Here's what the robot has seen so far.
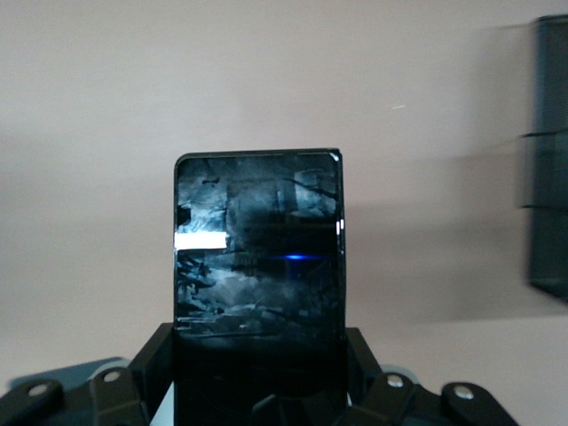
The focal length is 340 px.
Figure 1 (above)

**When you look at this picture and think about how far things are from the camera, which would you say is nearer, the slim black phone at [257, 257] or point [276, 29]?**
slim black phone at [257, 257]

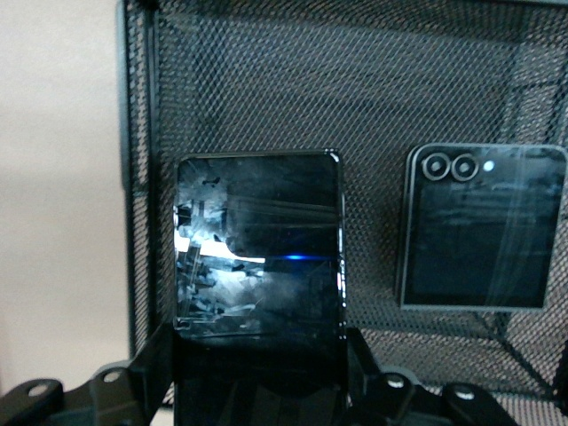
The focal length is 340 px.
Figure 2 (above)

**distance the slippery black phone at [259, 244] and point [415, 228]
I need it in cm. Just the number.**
7.3

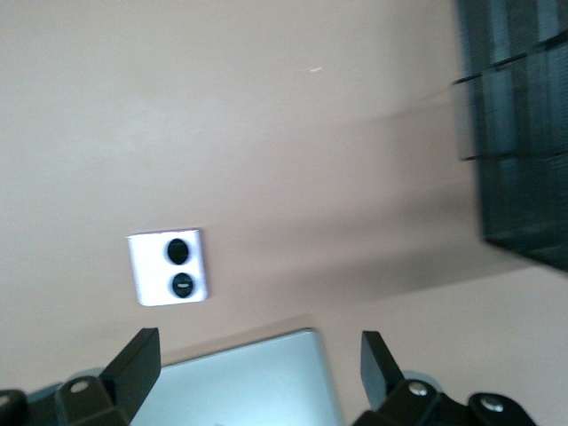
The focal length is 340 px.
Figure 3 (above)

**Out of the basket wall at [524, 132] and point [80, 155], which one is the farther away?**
point [80, 155]

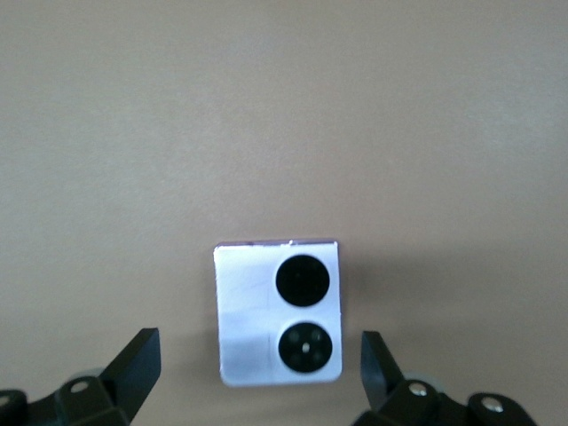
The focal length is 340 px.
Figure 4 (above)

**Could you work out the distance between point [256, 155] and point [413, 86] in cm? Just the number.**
11.3

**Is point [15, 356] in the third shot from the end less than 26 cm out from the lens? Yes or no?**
no

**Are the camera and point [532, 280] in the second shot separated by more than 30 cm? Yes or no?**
no

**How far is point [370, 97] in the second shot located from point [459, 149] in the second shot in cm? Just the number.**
14.6

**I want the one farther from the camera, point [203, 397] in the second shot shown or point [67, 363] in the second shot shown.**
point [67, 363] in the second shot shown

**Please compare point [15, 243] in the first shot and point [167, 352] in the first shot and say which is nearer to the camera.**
point [167, 352] in the first shot

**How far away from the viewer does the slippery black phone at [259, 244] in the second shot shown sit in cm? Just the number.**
14.6

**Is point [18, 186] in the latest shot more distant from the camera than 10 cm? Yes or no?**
yes

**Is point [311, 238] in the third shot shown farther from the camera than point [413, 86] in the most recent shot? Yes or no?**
yes

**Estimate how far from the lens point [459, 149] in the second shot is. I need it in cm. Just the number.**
15.2

